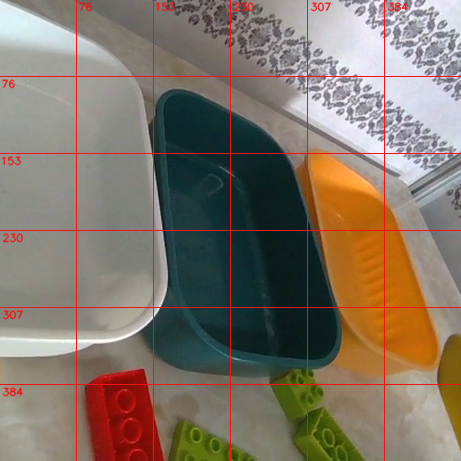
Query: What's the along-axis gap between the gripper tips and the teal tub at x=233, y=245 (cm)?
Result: 29.3 cm
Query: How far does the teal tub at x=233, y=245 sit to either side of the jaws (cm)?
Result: right by 1.5 cm
